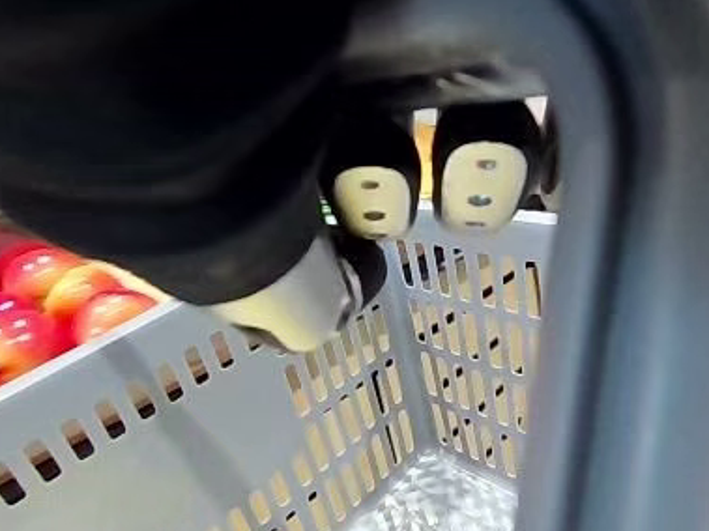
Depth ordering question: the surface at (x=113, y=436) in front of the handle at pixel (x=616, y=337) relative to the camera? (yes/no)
no
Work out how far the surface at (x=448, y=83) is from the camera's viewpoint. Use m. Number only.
0.069
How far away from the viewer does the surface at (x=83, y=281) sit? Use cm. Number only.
49.6
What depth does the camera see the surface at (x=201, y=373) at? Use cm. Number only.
28.8
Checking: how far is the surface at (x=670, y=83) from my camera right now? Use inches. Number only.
1.9
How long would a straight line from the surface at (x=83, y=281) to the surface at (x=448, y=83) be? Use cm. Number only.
49.3
